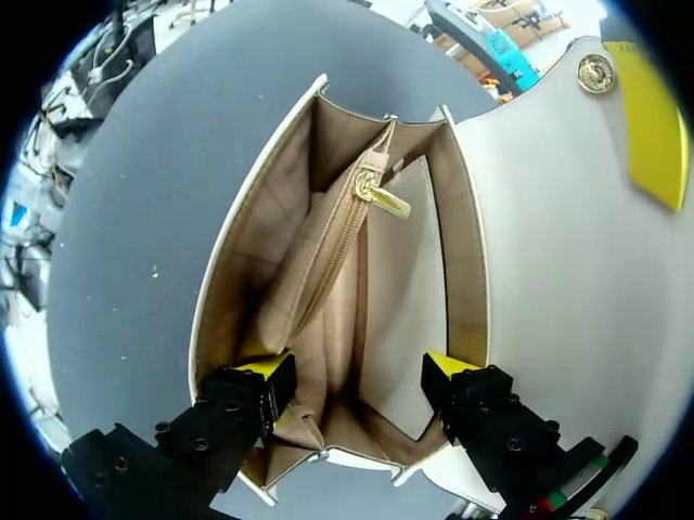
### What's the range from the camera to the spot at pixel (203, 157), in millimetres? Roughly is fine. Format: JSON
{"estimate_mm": 145}

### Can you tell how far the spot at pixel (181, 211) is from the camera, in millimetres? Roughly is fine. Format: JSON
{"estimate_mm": 137}

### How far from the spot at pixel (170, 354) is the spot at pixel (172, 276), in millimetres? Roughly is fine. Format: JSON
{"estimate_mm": 62}

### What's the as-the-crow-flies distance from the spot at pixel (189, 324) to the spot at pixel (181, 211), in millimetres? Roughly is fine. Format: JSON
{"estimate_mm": 88}

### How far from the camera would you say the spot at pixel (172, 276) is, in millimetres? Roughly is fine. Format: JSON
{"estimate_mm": 132}

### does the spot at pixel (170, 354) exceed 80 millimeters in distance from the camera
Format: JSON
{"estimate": true}

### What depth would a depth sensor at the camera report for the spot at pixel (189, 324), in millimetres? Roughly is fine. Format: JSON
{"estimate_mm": 136}

